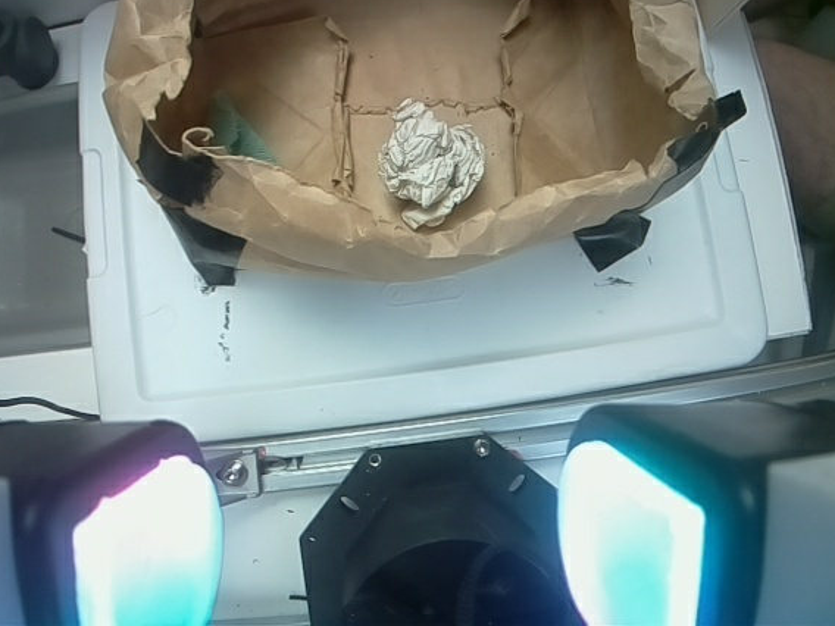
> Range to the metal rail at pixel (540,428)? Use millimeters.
288 millimeters
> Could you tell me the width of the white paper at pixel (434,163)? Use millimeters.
59 millimeters
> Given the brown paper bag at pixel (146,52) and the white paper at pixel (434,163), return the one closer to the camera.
the brown paper bag
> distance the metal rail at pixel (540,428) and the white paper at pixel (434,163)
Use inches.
6.6 inches
